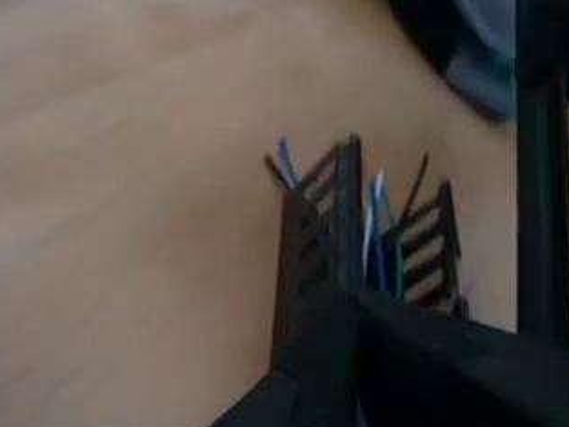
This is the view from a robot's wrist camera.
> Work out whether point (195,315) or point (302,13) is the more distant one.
point (302,13)
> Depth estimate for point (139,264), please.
19.5 centimeters
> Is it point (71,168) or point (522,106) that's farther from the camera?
point (522,106)
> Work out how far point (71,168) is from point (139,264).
4.0 centimeters
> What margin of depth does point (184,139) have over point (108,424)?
7.1 centimeters
